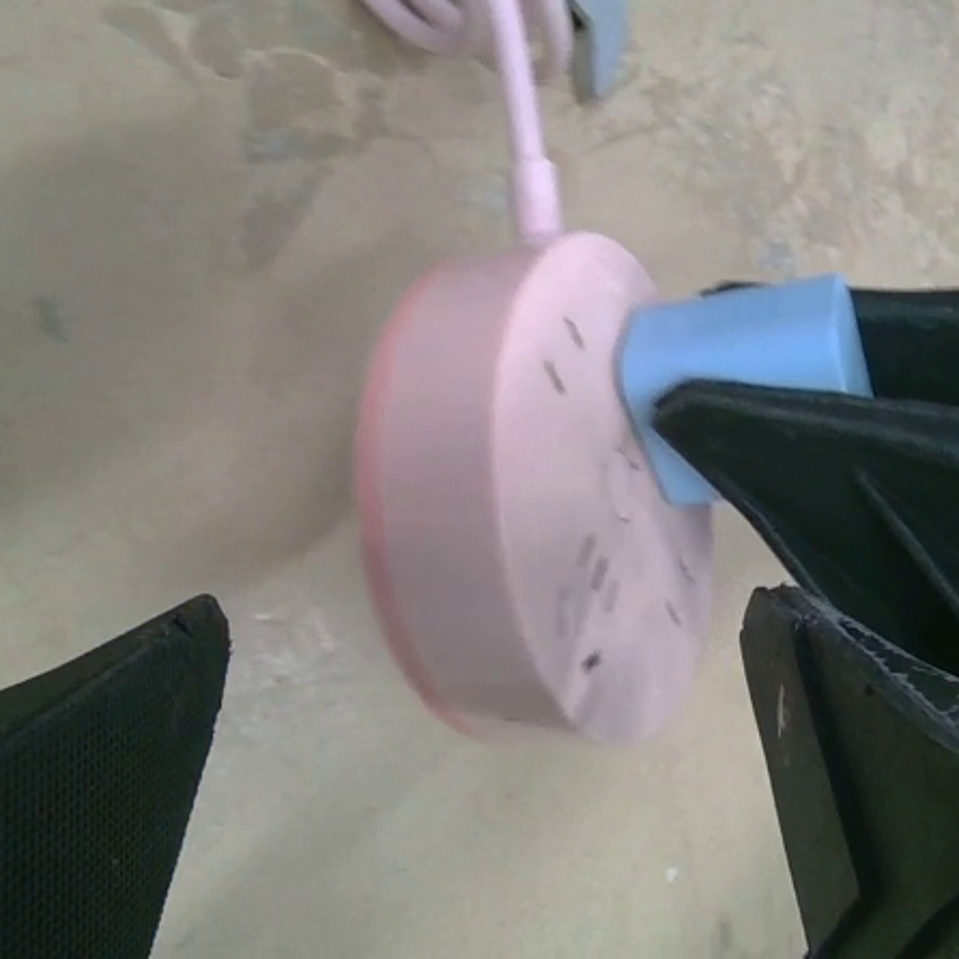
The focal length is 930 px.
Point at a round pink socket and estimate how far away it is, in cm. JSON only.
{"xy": [538, 566], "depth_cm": 15.0}
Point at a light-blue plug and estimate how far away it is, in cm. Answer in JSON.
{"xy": [760, 334], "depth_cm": 16.9}
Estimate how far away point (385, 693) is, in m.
0.275
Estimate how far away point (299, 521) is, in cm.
25.8
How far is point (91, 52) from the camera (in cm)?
22.5
